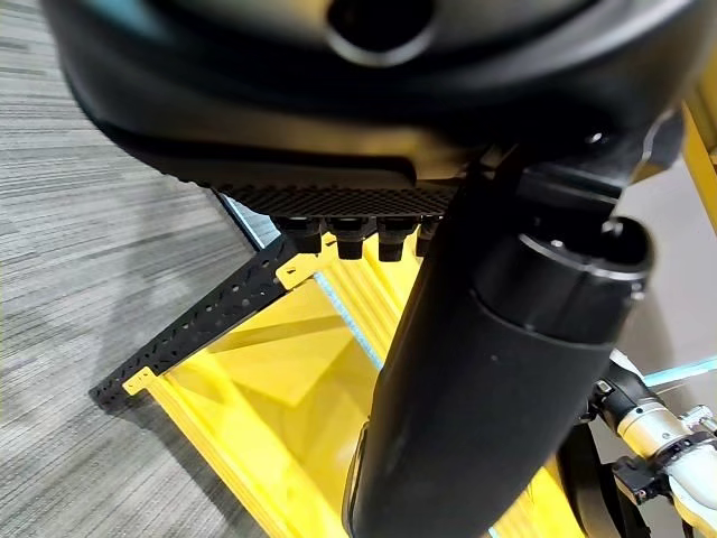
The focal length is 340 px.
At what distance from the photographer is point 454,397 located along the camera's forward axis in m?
0.071

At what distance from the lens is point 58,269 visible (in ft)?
2.150

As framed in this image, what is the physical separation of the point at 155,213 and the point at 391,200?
37.90 inches

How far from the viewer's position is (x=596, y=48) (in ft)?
0.131

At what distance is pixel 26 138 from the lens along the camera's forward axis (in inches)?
27.62

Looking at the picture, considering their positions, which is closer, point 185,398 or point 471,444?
point 471,444

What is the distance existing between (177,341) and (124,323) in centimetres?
30.4

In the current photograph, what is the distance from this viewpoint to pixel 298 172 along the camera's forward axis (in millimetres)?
61

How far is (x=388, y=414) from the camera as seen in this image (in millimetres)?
83

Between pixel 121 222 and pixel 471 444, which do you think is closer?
pixel 471 444

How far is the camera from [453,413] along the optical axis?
0.073 metres

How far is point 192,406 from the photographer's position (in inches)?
22.42

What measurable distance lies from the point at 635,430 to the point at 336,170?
1.189ft

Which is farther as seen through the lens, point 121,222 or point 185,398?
point 121,222

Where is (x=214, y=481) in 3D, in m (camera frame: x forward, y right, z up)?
(0.681, -0.310, -0.393)

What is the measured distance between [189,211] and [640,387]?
3.408 ft

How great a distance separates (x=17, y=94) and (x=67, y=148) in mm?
130

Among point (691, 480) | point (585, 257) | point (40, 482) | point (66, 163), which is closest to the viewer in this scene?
point (585, 257)

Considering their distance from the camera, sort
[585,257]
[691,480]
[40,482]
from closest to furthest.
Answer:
1. [585,257]
2. [691,480]
3. [40,482]

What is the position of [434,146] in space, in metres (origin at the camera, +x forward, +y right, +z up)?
(0.054, 0.010, 0.022)

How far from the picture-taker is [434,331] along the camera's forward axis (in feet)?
0.230

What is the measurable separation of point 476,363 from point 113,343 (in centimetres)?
80.1

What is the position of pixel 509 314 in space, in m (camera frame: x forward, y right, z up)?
(0.061, 0.025, -0.006)
